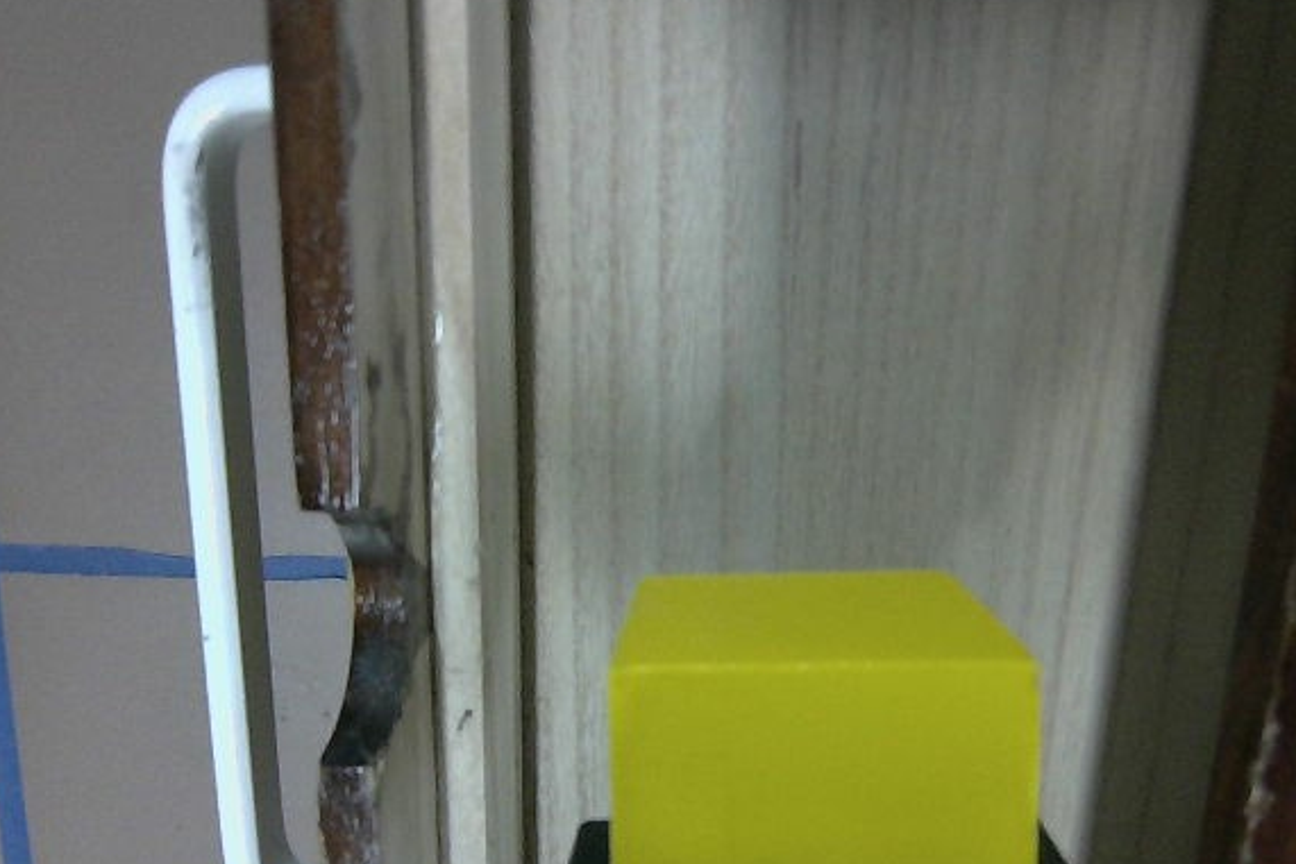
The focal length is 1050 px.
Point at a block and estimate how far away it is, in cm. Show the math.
Location: (825, 810)
Opposite edges: (611, 803), (1038, 803)
Size in the image = 1038 - 611 = 427 px
Actual size ≈ 5.3 cm
Distance from the camera = focal length · actual size / size in the image = 1050 · 5.3 / 427 = 13.0 cm
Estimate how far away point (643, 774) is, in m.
0.132
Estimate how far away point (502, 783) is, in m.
0.212
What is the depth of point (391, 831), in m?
0.167
